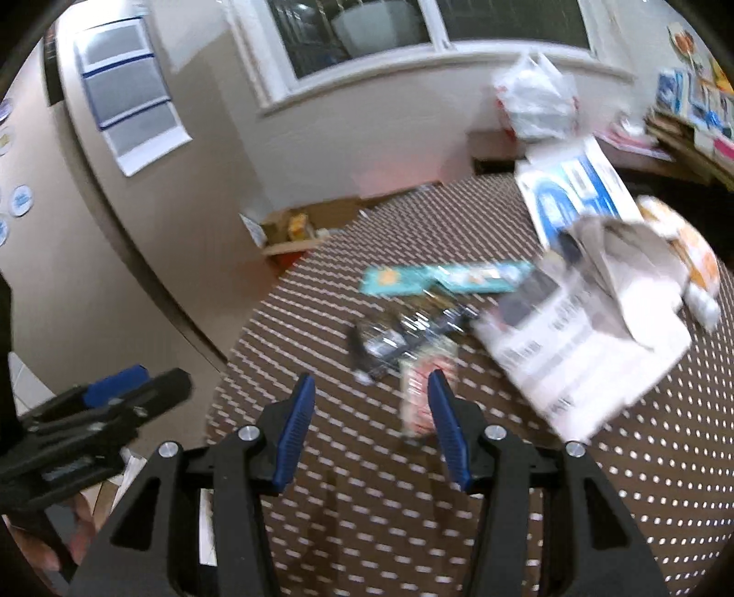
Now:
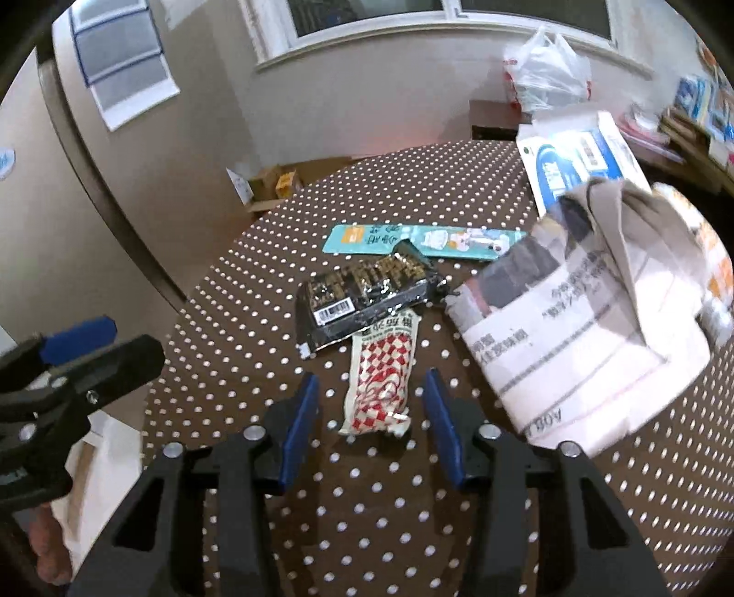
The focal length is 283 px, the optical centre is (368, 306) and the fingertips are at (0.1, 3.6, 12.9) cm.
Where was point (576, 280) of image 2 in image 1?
[573, 296]
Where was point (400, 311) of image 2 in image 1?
[437, 337]
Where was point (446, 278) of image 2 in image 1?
[472, 310]
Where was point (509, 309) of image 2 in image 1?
[523, 326]
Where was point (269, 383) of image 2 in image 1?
[330, 405]
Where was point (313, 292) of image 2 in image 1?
[364, 330]
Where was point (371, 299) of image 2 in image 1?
[412, 330]
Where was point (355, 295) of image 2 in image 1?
[398, 328]
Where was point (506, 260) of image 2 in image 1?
[517, 288]
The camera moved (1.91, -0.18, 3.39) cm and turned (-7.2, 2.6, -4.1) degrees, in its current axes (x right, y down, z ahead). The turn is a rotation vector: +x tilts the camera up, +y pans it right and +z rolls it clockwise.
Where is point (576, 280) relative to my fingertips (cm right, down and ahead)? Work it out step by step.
Match in image 1: (573, 296)
Lens distortion: too large to triangulate
Estimated depth ~ 11.3 cm
Right of the camera ~ 10.4 cm
Down from the camera ~ -1.3 cm
From the fingertips = (right, down, depth) - fingertips = (10.4, -1.3, 11.3) - (0.1, 3.6, 12.9) = (10.3, -4.9, -1.6) cm
Would closing now pinch that exact spot? no
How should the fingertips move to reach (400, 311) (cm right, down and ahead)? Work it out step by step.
Match in image 1: (437, 337)
Lens distortion: too large to triangulate
Estimated depth ~ 14.7 cm
Right of the camera = (x - centre x) * depth / focal length = (400 - 368) * 14.7 / 283 = 1.7 cm
Down from the camera = (y - centre y) * depth / focal length = (311 - 306) * 14.7 / 283 = 0.3 cm
From the fingertips = (right, down, depth) - fingertips = (1.7, 0.3, 14.7) - (0.1, 3.6, 12.9) = (1.6, -3.3, 1.8) cm
Would closing now pinch that exact spot? no
